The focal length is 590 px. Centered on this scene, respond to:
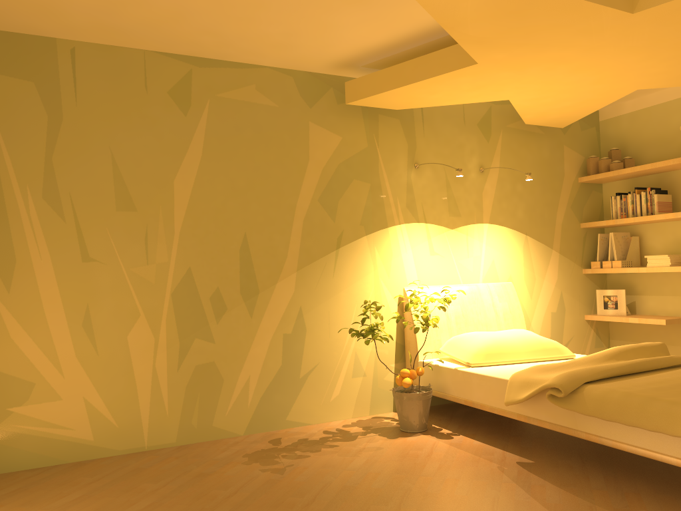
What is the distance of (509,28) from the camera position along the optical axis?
283 cm

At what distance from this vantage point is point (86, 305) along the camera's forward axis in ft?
11.1

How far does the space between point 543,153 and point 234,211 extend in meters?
2.76

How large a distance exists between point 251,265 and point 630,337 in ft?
11.1

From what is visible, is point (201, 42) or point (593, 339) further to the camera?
point (593, 339)

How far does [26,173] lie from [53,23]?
2.70ft

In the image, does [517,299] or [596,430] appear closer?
[596,430]

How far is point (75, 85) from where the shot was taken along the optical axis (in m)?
3.39

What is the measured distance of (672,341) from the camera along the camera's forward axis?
4.73 metres

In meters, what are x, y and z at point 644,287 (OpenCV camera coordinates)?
(2.55, 0.26, 4.94)

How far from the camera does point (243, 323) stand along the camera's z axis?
377 cm

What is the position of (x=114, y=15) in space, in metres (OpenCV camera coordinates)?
(-1.19, -1.26, 3.10)

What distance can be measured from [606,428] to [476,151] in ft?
8.36

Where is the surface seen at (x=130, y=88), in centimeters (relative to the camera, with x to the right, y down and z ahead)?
(-126, -100, 353)

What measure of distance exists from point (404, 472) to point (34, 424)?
2.02 meters

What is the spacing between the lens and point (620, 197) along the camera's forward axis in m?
4.88

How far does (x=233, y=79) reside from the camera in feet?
12.5

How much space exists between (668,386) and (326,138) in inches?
100

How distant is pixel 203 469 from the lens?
122 inches

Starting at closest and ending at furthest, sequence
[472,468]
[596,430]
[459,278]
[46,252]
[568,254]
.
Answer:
1. [596,430]
2. [472,468]
3. [46,252]
4. [459,278]
5. [568,254]

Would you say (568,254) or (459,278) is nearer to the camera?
(459,278)

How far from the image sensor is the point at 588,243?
519cm

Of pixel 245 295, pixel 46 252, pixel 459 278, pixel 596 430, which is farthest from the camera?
pixel 459 278
